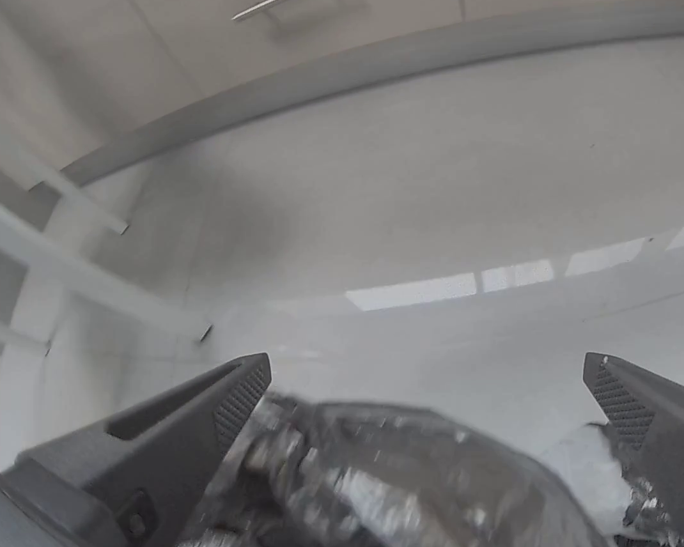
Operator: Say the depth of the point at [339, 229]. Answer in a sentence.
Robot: The camera is separated from the point at [339, 229] by 435 millimeters.
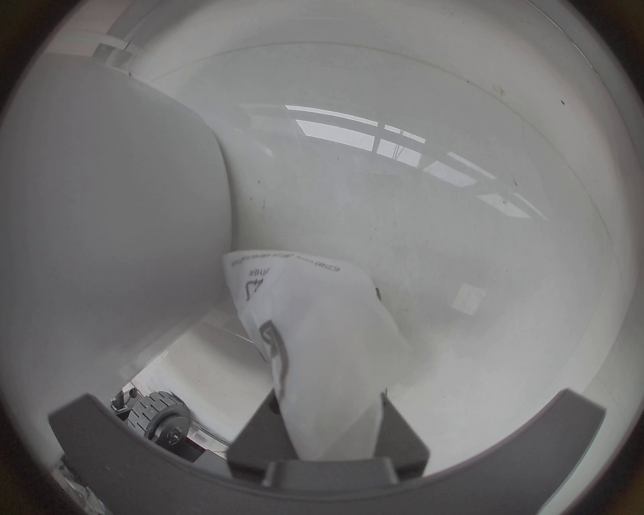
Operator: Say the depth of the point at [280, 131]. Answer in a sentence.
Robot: The camera is separated from the point at [280, 131] by 81 millimeters.
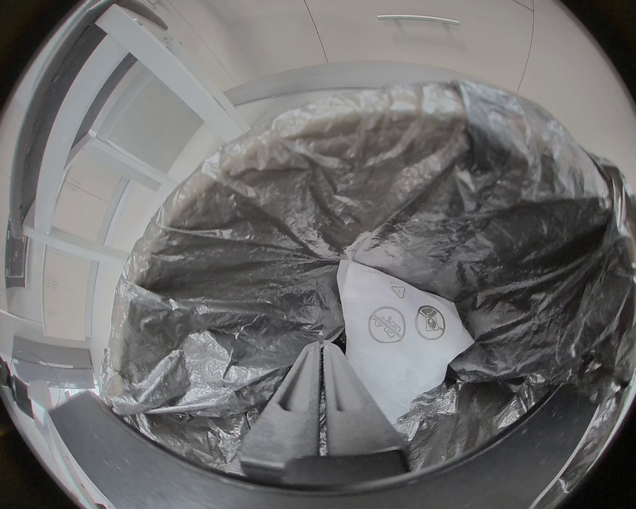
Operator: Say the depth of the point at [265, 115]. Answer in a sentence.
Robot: The camera is separated from the point at [265, 115] by 483 millimeters.
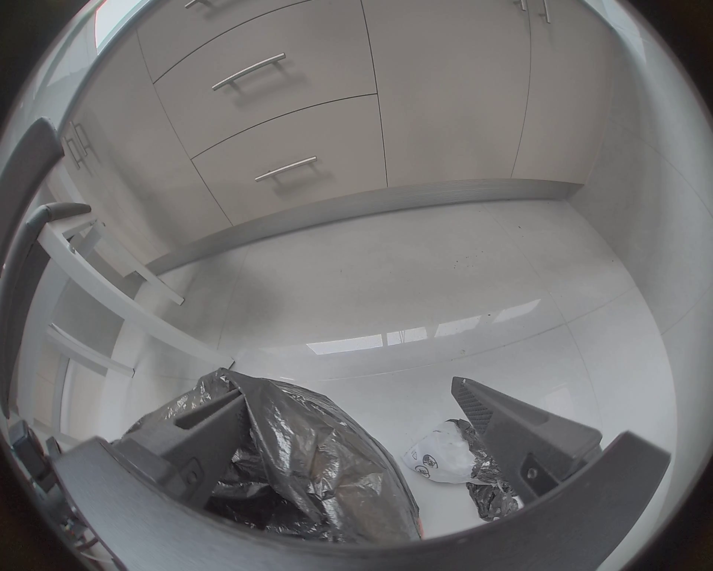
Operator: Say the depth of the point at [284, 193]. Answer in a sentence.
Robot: The camera is separated from the point at [284, 193] by 446 millimeters.
